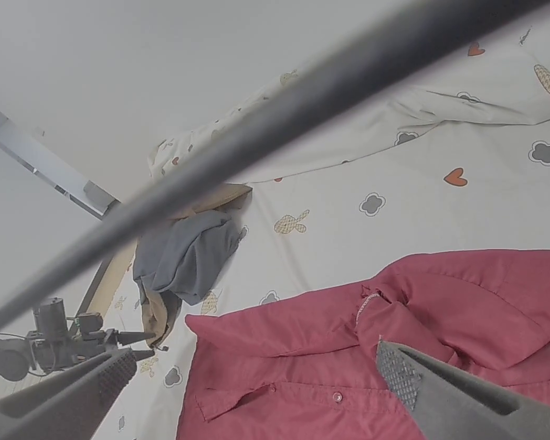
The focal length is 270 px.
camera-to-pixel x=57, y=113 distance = 56.3 inches
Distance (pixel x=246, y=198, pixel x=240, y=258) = 8.1 inches
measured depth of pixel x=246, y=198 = 29.9 inches
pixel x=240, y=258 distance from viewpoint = 24.3 inches
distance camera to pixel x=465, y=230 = 12.8 inches
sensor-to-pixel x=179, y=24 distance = 35.4 inches
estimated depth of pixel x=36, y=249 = 101.9 inches
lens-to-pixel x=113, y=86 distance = 47.3 inches
